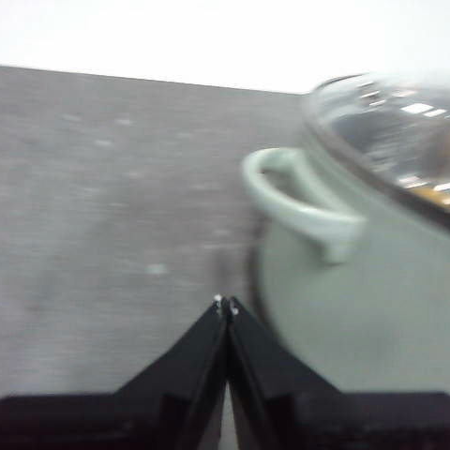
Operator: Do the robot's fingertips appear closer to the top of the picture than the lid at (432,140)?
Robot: No
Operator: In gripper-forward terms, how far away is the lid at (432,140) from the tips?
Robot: Approx. 22.8 centimeters
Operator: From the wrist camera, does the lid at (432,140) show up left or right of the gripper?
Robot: Right
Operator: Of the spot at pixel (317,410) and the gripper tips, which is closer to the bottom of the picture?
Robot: The spot at pixel (317,410)
